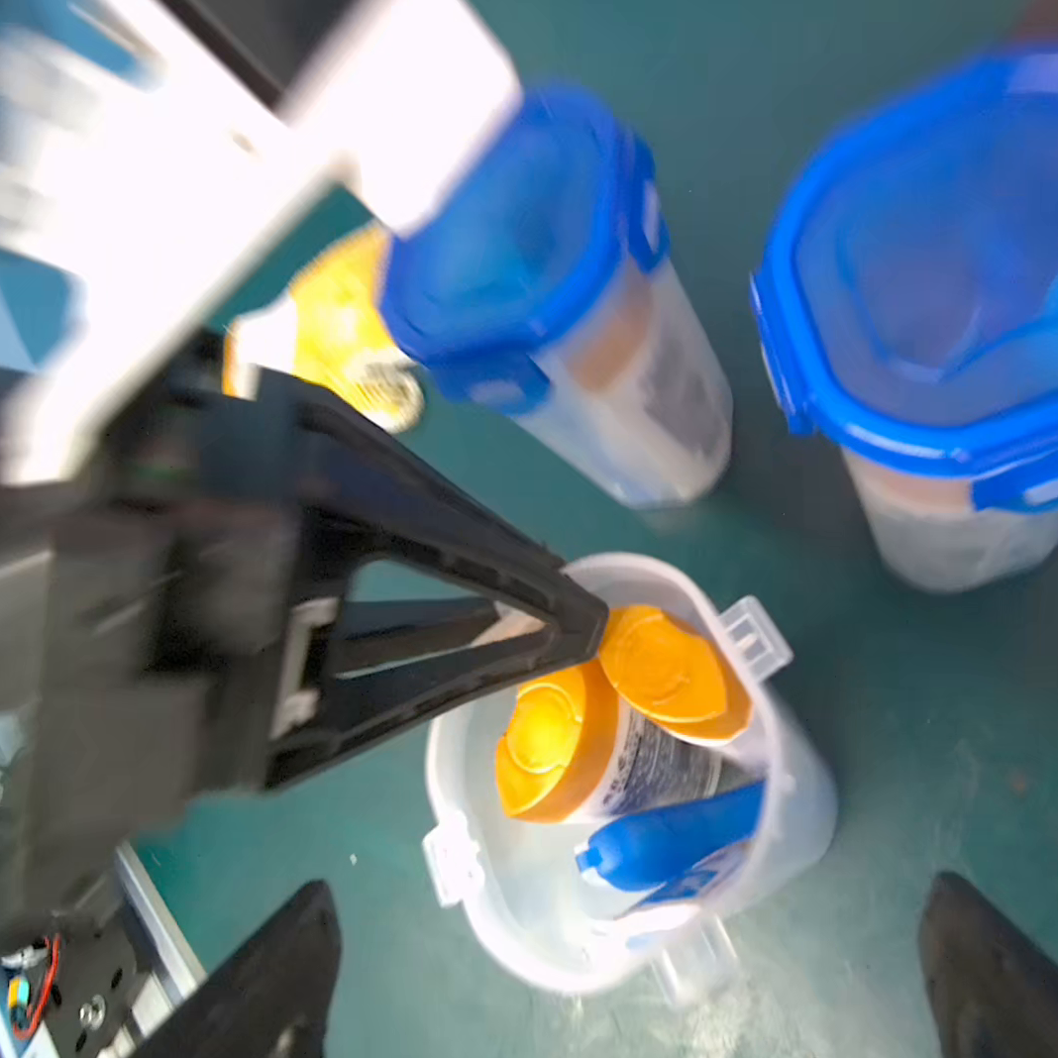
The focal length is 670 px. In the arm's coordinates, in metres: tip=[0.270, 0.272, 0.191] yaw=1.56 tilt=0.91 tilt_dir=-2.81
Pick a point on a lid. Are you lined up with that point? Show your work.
Lid: at (1005, 276)
Where the gripper would land if lowered vertically: (811, 869)
Error right in the image: about 0.073 m
Error up in the image: about 0.113 m
Image right, in the arm's axes = (cos(yaw), sin(yaw)) = (cos(1.56), sin(1.56)) = (0.011, 1.000)
Image up, in the arm's axes = (-sin(yaw), cos(yaw)) = (-1.000, 0.011)
Move = error right * image right + error up * image up = 0.073 * (0.011, 1.000) + 0.113 * (-1.000, 0.011) = (-0.112, 0.074) m
Goal = tip + move = (0.270, 0.272) + (-0.112, 0.074) = (0.158, 0.346) m
Distance to move = sqrt((-0.112)^2 + 0.074^2) = 0.134 m
Lined up (within 0.02 m)? 0.134 >= 0.02, so no
